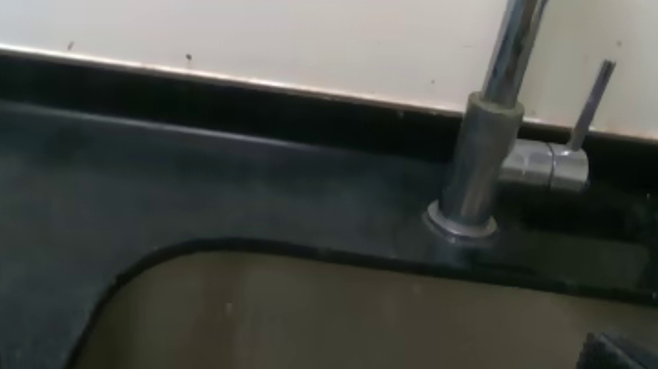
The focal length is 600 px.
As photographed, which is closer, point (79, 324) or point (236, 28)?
point (79, 324)

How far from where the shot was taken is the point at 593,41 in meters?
0.409

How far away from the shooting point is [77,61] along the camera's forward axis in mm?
402

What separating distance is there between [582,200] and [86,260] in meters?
0.318

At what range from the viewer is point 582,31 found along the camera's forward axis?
406 millimetres

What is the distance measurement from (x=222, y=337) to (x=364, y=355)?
7.3cm

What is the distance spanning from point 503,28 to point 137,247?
227 millimetres

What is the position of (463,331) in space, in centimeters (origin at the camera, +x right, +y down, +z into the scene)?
(7.0, 7.7, 32.5)

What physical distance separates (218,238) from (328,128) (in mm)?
132

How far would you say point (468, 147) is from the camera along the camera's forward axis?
0.343m

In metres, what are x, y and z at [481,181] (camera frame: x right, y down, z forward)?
(0.087, -0.002, 0.349)

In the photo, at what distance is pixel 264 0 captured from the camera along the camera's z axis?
1.296ft

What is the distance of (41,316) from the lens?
0.855 feet

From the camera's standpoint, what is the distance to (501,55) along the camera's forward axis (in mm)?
327

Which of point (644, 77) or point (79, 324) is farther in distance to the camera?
point (644, 77)

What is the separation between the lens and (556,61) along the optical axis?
0.415 meters
